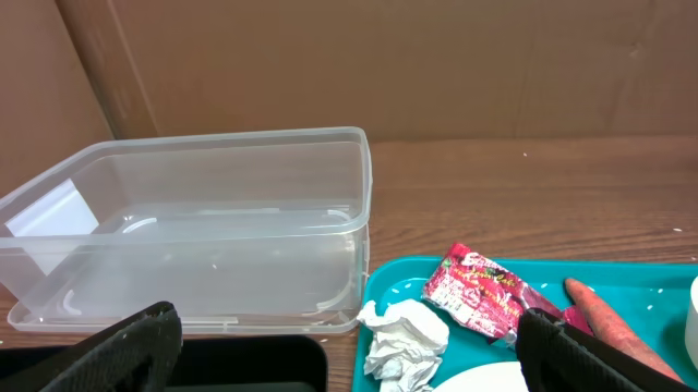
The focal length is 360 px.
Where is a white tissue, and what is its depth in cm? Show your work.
Position in the image: (410, 331)
Opposite edges: (371, 345), (446, 345)
Size in pixels = 446 − 371 = 75 px
Actual size ≈ 5.1 cm
Depth = focal length × actual size / size in pixels = 360 × 5.1 / 75 = 24.5 cm
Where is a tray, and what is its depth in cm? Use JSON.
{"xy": [644, 289], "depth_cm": 30.2}
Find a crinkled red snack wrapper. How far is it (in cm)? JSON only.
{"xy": [473, 288], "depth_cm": 29.2}
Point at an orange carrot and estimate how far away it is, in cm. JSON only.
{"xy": [612, 330], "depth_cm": 24.8}
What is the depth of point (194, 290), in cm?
28.1
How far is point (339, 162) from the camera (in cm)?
40.4
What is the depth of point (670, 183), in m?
0.45
